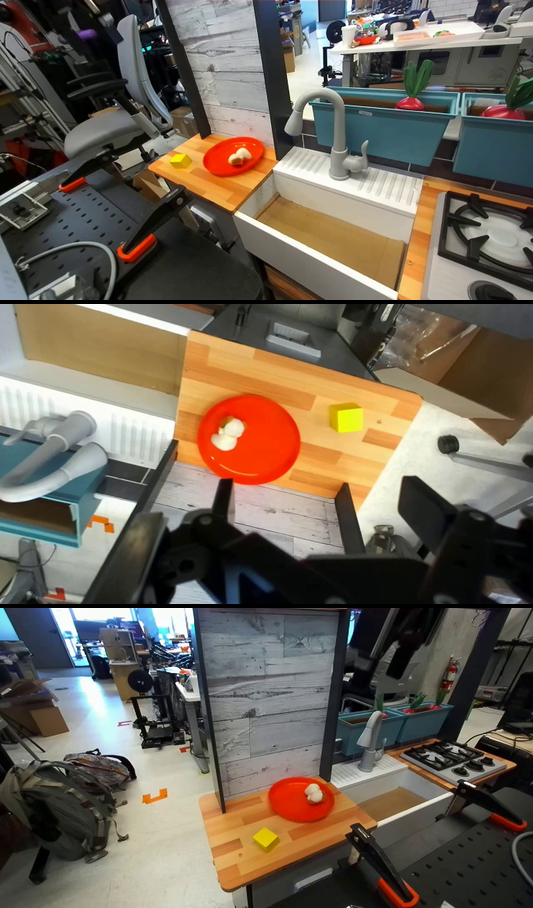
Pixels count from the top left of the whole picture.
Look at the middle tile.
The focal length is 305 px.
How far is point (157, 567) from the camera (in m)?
0.09
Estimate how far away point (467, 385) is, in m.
0.87
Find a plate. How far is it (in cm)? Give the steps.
Pixel: (266, 441)
Opposite edges: (199, 452), (298, 428)
Size in the image = √((298 - 199)² + (452 - 428)²) = 102 px
Physical size ≈ 18.6 cm
Depth = focal length · physical size / size in the image = 305 · 18.6 / 102 = 55.6 cm
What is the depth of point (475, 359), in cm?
88.7
